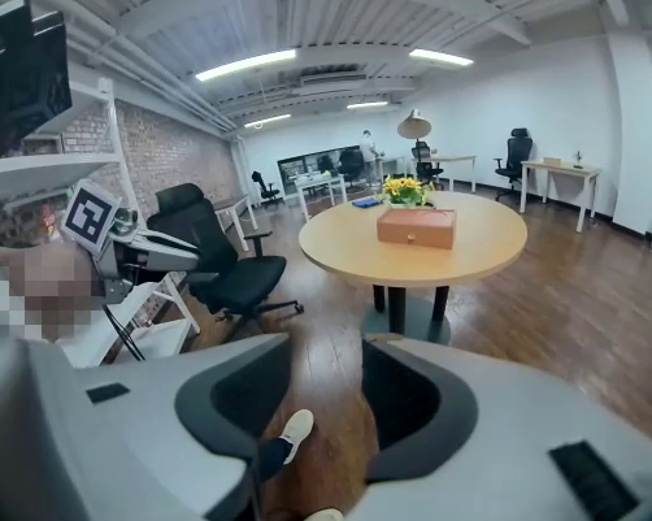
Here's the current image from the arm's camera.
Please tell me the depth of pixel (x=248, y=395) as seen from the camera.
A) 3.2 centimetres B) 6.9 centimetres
B) 6.9 centimetres
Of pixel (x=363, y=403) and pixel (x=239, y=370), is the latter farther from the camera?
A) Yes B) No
B) No
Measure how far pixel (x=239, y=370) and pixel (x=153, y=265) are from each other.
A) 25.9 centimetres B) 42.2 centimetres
A) 25.9 centimetres
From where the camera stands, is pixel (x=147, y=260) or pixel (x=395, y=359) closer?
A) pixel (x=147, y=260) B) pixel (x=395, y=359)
B) pixel (x=395, y=359)
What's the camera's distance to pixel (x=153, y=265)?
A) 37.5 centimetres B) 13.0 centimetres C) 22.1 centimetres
C) 22.1 centimetres
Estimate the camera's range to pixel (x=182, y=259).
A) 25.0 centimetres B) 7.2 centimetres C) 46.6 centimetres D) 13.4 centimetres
A) 25.0 centimetres
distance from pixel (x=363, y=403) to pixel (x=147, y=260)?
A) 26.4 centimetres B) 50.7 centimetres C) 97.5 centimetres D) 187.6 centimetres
C) 97.5 centimetres
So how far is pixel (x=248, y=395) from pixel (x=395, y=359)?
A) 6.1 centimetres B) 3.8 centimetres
A) 6.1 centimetres
